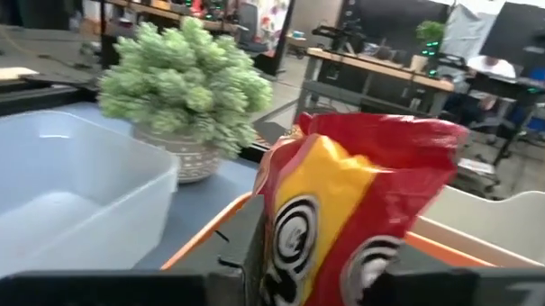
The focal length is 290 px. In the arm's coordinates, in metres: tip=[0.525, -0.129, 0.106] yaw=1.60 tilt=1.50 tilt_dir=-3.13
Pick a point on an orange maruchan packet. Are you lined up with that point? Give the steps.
Orange maruchan packet: pixel (351, 176)
Going straight down, the gripper lands at: (296, 210)
Offset right in the image ≈ 0.002 m
Offset up in the image ≈ -0.036 m (as if seen from straight overhead; perspective puts the point's pixel above the landing spot)
Image right, in the arm's axes = (cos(yaw), sin(yaw)) = (cos(1.60), sin(1.60)) = (-0.029, 1.000)
Image up, in the arm's axes = (-sin(yaw), cos(yaw)) = (-1.000, -0.029)
Move = offset right × image right + offset up × image up = 0.002 × (-0.029, 1.000) + (-0.036) × (-1.000, -0.029) = (0.036, 0.003) m
Target = tip + move = (0.525, -0.129) + (0.036, 0.003) = (0.561, -0.126) m
Distance to move = √(0.036² + 0.003²) = 0.036 m
Lined up (within 0.02 m)? 0.036 ≥ 0.02, so no
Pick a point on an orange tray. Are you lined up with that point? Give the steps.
Orange tray: pixel (453, 256)
Going straight down, the gripper lands at: (296, 210)
Offset right in the image ≈ 0.092 m
Offset up in the image ≈ 0.024 m (as if seen from straight overhead; perspective puts the point's pixel below the landing spot)
Image right, in the arm's axes = (cos(yaw), sin(yaw)) = (cos(1.60), sin(1.60)) = (-0.029, 1.000)
Image up, in the arm's axes = (-sin(yaw), cos(yaw)) = (-1.000, -0.029)
Move = offset right × image right + offset up × image up = 0.092 × (-0.029, 1.000) + 0.024 × (-1.000, -0.029) = (-0.027, 0.091) m
Target = tip + move = (0.525, -0.129) + (-0.027, 0.091) = (0.498, -0.038) m
Distance to move = √((-0.027)² + 0.091²) = 0.095 m
Lined up (within 0.02 m)? 0.095 ≥ 0.02, so no
